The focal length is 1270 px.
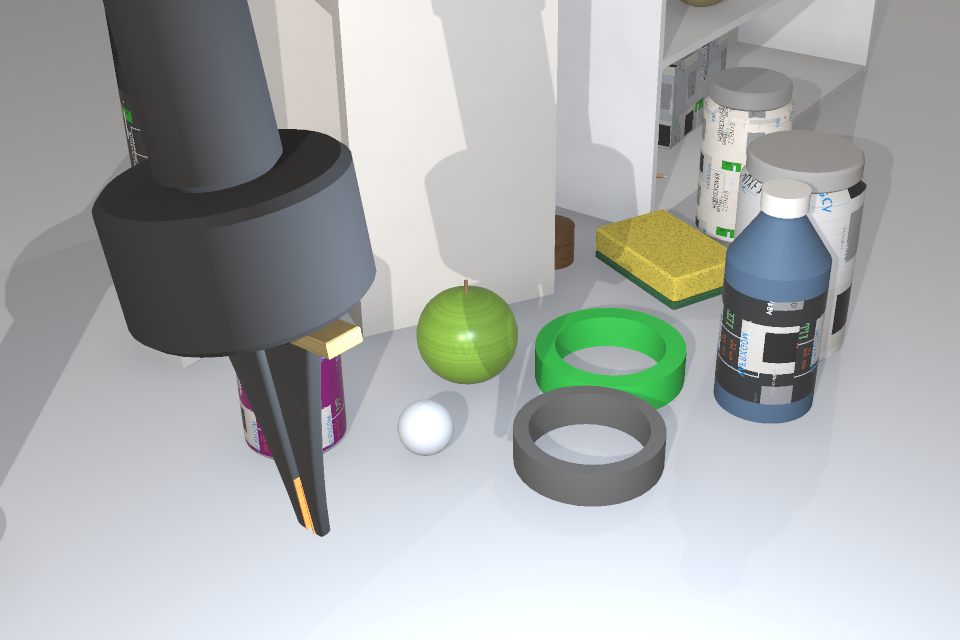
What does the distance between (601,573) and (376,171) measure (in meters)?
0.326

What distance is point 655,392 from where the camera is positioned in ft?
2.738

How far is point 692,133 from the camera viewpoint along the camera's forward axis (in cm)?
123.8

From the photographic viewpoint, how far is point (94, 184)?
1.175m

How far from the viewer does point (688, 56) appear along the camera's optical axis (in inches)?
46.82

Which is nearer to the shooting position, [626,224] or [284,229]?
[284,229]

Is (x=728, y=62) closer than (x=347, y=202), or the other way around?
(x=347, y=202)

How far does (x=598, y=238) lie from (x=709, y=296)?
0.349 feet

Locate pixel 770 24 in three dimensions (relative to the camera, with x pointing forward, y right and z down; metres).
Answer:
(1.445, 0.332, -0.337)

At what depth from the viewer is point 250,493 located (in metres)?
0.773

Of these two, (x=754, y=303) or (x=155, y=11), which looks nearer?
(x=155, y=11)

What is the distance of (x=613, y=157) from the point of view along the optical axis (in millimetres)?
1059

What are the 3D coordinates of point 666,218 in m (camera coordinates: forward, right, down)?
(1.031, 0.152, -0.083)

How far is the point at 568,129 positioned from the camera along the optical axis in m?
1.074

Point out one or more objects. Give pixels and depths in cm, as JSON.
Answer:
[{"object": "sponge", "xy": [664, 257], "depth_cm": 97.2}]

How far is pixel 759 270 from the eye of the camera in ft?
2.552

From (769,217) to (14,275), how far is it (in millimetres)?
606

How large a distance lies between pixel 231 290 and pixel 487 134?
532 mm
